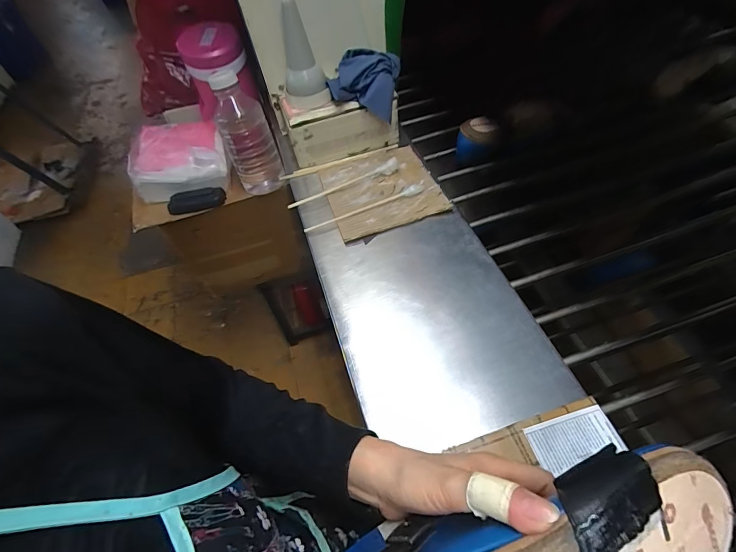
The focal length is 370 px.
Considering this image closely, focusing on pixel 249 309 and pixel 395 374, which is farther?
pixel 249 309

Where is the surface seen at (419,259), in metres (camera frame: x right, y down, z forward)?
(0.073, -0.024, 0.530)

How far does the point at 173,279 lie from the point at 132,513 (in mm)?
1609

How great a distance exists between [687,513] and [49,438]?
1.047 feet

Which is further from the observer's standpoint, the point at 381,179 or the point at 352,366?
the point at 381,179

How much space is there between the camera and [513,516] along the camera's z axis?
0.193 m

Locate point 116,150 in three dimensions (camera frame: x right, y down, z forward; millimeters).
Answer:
(-1538, -767, 2279)

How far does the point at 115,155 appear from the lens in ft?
7.405

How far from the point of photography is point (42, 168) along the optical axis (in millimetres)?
2119

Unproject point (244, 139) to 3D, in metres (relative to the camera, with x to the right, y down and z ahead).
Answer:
(-0.231, -0.254, 0.695)

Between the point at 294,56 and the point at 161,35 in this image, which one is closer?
the point at 161,35

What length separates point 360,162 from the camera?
67.1 cm

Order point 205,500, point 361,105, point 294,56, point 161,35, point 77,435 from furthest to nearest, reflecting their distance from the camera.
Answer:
1. point 294,56
2. point 161,35
3. point 361,105
4. point 205,500
5. point 77,435

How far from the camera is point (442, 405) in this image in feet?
1.343

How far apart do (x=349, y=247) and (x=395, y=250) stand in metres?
0.070

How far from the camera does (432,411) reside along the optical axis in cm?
40.7

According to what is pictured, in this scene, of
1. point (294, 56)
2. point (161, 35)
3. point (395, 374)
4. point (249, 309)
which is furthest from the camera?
point (249, 309)

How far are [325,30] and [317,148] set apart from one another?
48.8 centimetres

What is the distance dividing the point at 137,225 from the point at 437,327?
638mm

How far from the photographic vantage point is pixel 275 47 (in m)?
1.023

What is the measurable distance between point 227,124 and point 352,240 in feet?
1.089

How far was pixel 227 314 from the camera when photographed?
4.857ft

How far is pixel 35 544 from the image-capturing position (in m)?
0.137
